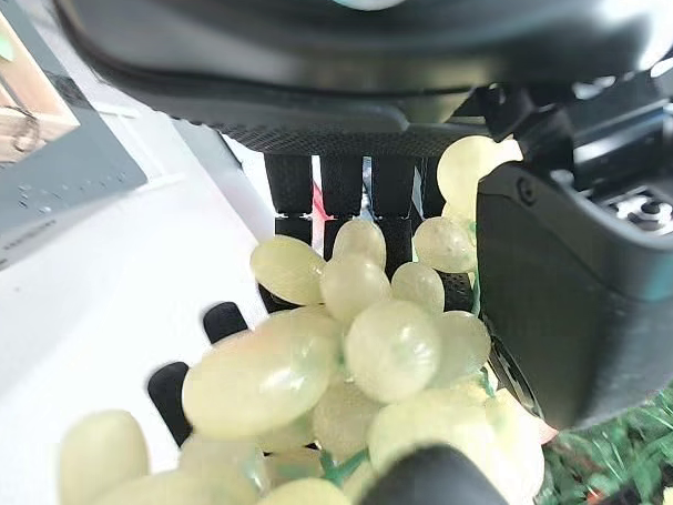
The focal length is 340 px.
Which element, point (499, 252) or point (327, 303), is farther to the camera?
point (327, 303)

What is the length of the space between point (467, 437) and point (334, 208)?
3.99 inches

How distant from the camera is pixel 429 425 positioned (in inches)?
2.86

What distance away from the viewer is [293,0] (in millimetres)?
43

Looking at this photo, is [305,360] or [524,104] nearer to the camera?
[524,104]

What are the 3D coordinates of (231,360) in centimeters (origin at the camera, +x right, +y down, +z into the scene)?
(-2.5, 2.6, 8.3)

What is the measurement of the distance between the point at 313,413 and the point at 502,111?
8.1cm

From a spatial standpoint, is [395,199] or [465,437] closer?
[465,437]

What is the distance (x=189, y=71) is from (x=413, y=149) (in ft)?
0.187

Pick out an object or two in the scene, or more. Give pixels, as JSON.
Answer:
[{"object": "grapes", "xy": [367, 349]}]

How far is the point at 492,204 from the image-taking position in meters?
0.065

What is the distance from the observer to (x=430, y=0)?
0.041 meters

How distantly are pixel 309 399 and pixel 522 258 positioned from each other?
0.193ft

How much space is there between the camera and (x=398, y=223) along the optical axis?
14.9cm

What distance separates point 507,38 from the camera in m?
0.042

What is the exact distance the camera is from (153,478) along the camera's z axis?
82 mm

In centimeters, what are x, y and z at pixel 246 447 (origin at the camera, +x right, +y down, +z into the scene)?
(-2.2, 4.8, 8.3)

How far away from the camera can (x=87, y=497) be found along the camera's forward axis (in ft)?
0.257
